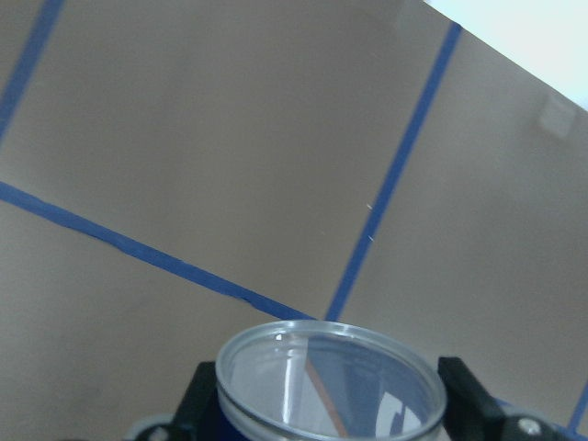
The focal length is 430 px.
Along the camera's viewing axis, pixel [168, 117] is 27.0 centimetres out.
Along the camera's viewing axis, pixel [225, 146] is 27.9 centimetres out.
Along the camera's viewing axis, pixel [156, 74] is 26.6 centimetres out.
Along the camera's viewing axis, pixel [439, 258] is 31.9 centimetres out.
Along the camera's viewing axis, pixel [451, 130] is 31.4 centimetres out.
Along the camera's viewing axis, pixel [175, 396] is 28.2 centimetres out.
